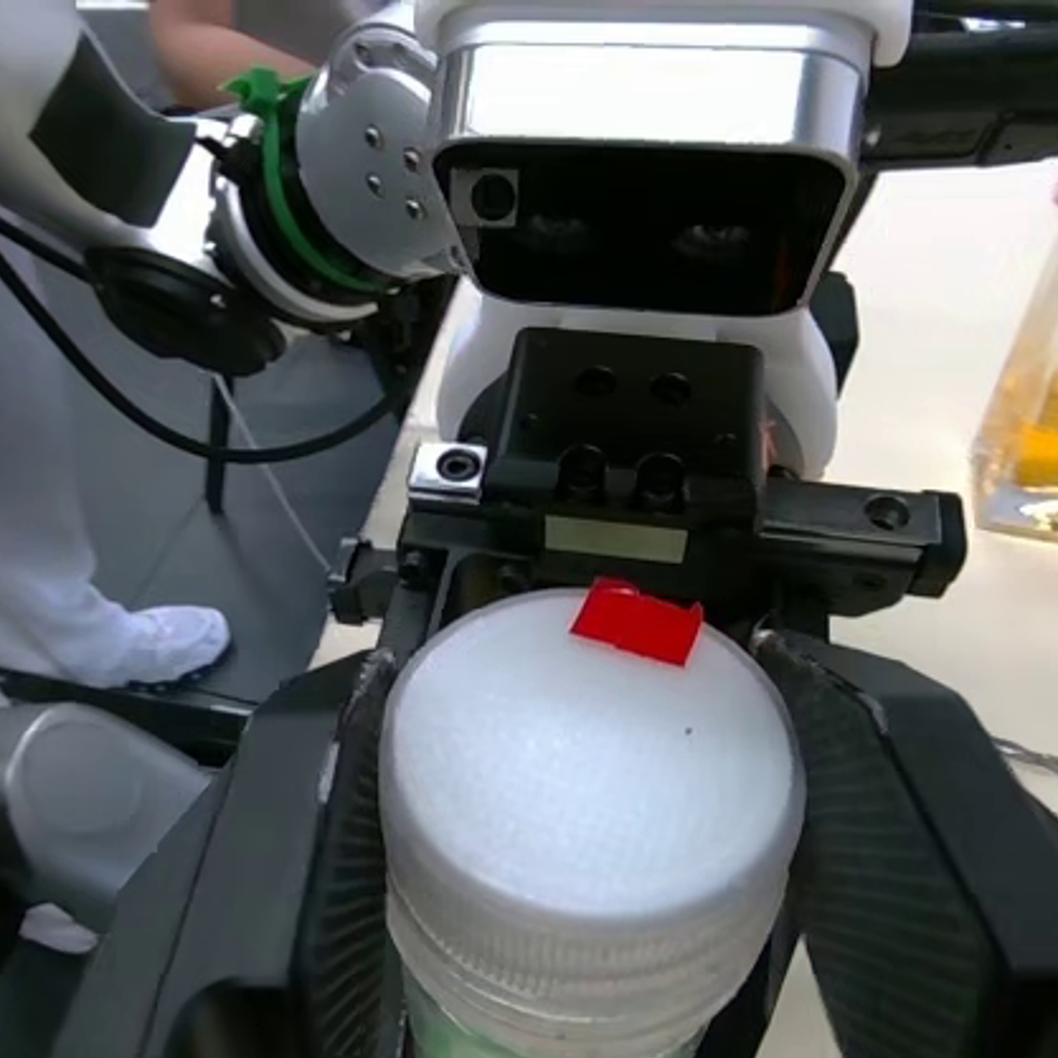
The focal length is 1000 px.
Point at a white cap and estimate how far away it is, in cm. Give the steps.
Position in the image: (592, 805)
Endpoints: (380, 776), (782, 886)
Size in pixels = √((782 - 380)² + (886 - 776)²) = 417 px
Physical size ≈ 3.5 cm
Depth = focal length × physical size / size in pixels = 1000 × 3.5 / 417 = 8.4 cm
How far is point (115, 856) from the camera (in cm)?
41.5
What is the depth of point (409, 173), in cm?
23.5
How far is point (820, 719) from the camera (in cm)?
8.5
